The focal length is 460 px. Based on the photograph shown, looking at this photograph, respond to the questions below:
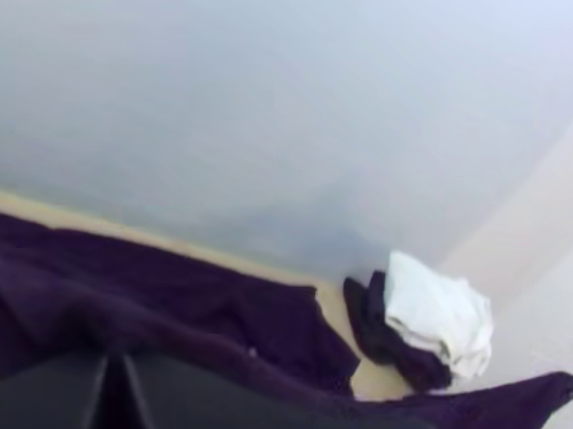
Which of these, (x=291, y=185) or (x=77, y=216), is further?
(x=291, y=185)

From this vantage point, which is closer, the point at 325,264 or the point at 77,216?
the point at 77,216

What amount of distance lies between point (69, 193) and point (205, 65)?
0.295m

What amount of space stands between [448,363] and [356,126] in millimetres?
488

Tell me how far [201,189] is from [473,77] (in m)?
0.569

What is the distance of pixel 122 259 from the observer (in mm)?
513

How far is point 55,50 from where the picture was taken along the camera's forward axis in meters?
0.503

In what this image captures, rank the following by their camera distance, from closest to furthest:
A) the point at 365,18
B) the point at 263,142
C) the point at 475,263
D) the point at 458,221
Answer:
the point at 365,18
the point at 263,142
the point at 458,221
the point at 475,263

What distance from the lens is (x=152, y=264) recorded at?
0.541 metres

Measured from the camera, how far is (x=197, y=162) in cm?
72.8

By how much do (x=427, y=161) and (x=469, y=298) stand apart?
0.939 ft

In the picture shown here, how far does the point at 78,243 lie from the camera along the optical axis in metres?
0.478

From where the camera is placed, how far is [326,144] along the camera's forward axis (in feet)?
2.655

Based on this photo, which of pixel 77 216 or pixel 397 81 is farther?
pixel 397 81

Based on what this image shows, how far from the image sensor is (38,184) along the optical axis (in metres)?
0.630

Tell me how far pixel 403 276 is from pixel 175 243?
17.63 inches

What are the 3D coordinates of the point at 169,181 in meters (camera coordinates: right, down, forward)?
(-0.188, -0.054, 0.732)

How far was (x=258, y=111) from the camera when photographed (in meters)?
0.704

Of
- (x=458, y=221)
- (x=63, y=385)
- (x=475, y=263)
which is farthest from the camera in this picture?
(x=475, y=263)

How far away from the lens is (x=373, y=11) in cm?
65.2

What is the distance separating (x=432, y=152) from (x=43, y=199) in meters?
0.755

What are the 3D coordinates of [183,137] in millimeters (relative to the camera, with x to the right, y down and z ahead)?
(-153, -117, 682)

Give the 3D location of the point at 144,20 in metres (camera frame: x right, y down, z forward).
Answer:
(-0.164, -0.247, 0.530)
